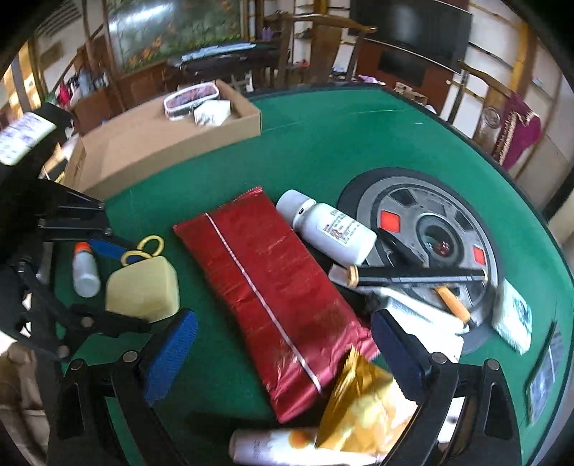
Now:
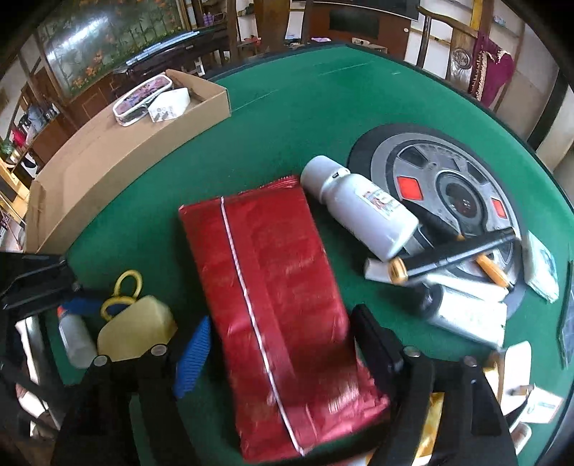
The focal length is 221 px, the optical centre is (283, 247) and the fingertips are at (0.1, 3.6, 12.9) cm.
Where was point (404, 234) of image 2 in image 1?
[364, 249]
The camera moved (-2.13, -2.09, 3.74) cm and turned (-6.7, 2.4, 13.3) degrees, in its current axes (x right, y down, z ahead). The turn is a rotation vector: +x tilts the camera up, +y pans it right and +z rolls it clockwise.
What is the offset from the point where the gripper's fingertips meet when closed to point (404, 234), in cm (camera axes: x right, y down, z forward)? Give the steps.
Same point in image 1: (364, 249)
Lens distortion: too large to triangulate
Depth by eye: about 11.0 cm
Right of the camera: about 6.8 cm
Down from the camera: about -0.8 cm
Offset = (right, down, depth) - fingertips = (6.8, -0.8, 11.0) - (0.1, 3.6, 12.9) = (6.7, -4.4, -1.9) cm
Would closing now pinch that exact spot? no
